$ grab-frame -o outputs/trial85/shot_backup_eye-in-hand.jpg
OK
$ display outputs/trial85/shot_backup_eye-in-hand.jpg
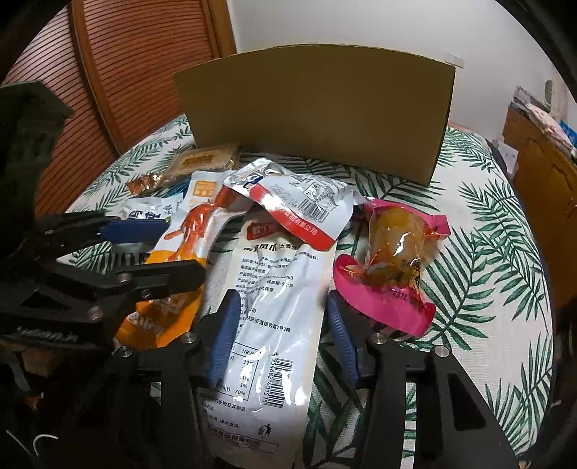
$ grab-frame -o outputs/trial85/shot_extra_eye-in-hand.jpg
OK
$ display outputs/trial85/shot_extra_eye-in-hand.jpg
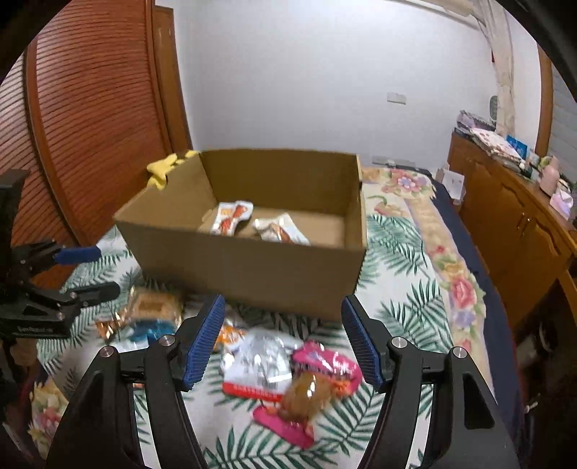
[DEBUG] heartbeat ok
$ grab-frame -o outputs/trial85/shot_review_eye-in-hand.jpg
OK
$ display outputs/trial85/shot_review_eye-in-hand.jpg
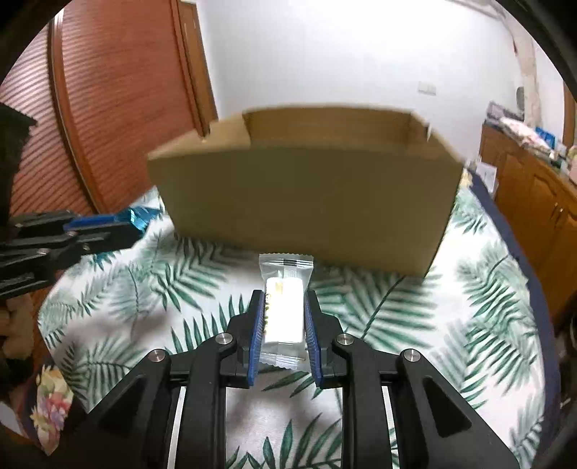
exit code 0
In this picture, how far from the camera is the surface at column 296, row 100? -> 166.6 cm, roughly.
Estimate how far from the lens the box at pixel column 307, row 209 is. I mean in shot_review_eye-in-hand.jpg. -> The depth is 18.0 cm.
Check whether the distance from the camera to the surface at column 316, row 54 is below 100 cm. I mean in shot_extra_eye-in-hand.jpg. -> no
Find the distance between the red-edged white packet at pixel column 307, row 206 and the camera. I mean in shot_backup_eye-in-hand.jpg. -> Close to 14.7 cm.
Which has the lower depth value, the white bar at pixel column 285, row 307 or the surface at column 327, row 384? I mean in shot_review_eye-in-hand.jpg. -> The surface at column 327, row 384 is closer.
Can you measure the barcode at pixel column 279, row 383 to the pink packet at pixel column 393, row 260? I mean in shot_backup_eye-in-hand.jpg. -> Best guess: 8.5 cm.
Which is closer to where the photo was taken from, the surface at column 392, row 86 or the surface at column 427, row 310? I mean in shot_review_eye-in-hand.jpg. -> That's the surface at column 427, row 310.
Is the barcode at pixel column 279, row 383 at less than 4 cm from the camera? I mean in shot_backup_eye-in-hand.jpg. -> no
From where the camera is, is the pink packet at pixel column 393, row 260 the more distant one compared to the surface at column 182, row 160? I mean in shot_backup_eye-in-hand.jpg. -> no
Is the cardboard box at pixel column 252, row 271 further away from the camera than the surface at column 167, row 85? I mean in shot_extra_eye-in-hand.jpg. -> no
